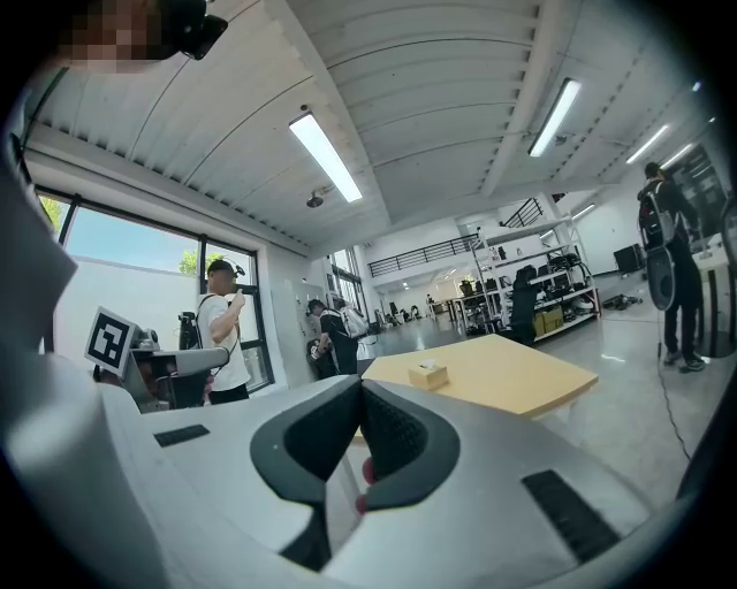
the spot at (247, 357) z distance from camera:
2.175 metres.
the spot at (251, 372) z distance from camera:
2.177 metres.
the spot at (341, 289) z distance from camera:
4.798 metres.
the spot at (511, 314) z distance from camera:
1.878 metres.
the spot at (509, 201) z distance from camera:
2.538 metres.
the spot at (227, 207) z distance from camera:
1.786 metres.
